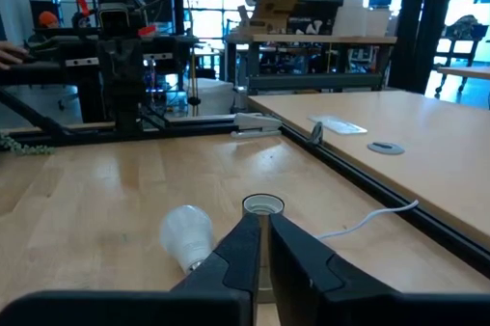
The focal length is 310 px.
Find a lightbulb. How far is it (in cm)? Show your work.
Pixel: (186, 232)
Endpoints: (167, 252), (209, 217)
Apparent size = √((209 - 167)² + (252 - 217)²) = 55 px
Physical size ≈ 5.6 cm
Distance from the camera = focal length × physical size / apparent size = 310 × 5.6 / 55 = 31.6 cm
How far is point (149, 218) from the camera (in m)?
0.420
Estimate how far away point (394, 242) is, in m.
0.374
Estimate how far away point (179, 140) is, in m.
0.730
